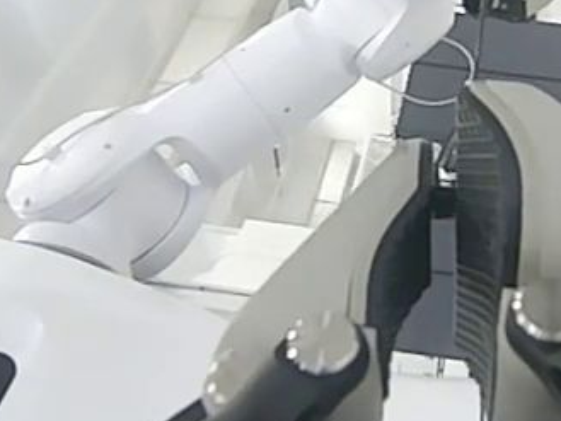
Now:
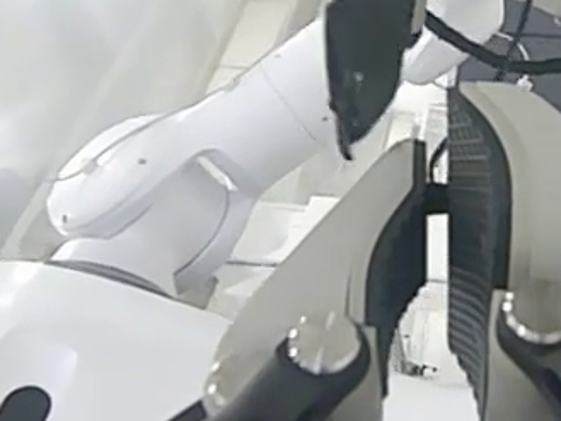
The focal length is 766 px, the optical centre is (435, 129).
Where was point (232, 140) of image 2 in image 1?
[197, 129]
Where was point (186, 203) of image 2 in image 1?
[147, 191]
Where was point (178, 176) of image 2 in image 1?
[140, 163]
